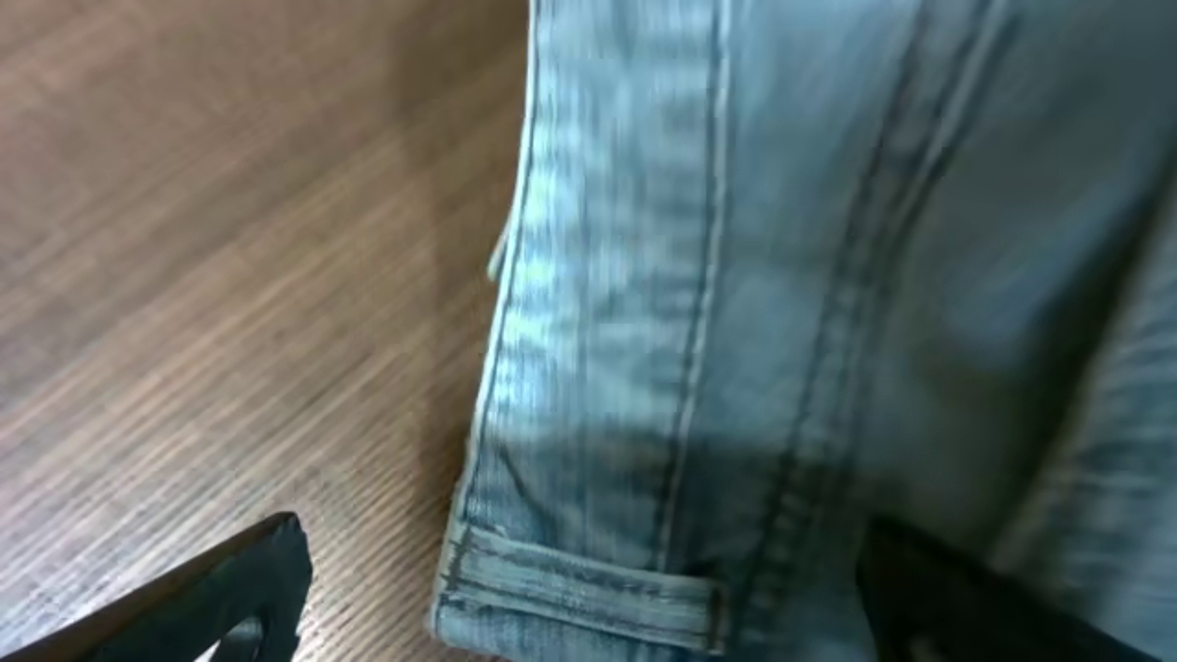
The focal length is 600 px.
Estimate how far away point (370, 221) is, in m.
0.135
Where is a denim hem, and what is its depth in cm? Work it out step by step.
Location: (651, 607)
Opposite edges: (437, 580), (721, 596)
Size in pixels = √((721 - 437)² + (596 - 580)²) = 284 px
Actual size ≈ 5.8 cm
Depth = focal length · actual size / size in pixels = 600 · 5.8 / 284 = 12.3 cm
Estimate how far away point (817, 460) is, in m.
0.114
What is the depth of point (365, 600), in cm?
12.2
